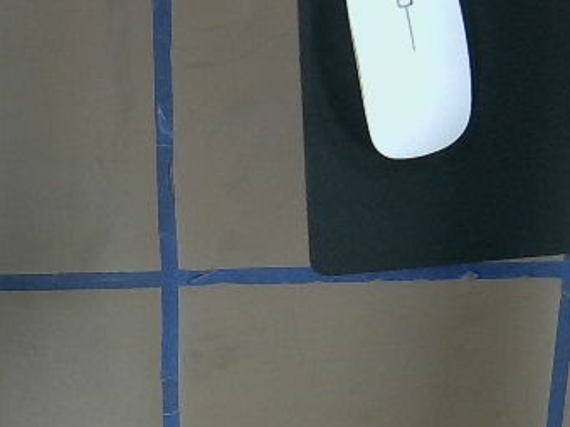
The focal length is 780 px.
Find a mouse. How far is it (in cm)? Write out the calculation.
Pixel: (402, 4)
Opposite edges: (356, 57), (467, 38)
Span in the image = √((467 - 356)² + (57 - 38)²) = 113 px
Real span ≈ 5.9 cm
Distance from the camera = focal length × real span / span in the image = 780 × 5.9 / 113 = 40.7 cm
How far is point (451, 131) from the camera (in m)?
0.423
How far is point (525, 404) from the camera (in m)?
0.482
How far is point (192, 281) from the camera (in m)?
0.457
